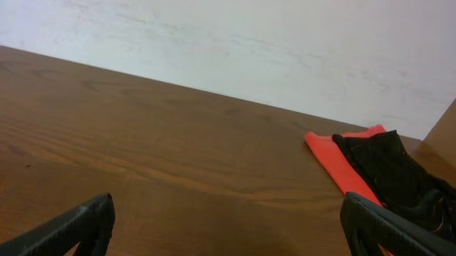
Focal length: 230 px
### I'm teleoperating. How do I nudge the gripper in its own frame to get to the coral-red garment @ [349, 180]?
Right 21.4 centimetres, down 18.2 centimetres, forward 25.7 centimetres.

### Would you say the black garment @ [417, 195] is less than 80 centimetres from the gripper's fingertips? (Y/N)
Y.

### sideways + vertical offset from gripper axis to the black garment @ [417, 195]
Right 31.1 centimetres, down 18.6 centimetres.

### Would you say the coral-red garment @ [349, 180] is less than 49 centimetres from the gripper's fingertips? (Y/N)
Y.

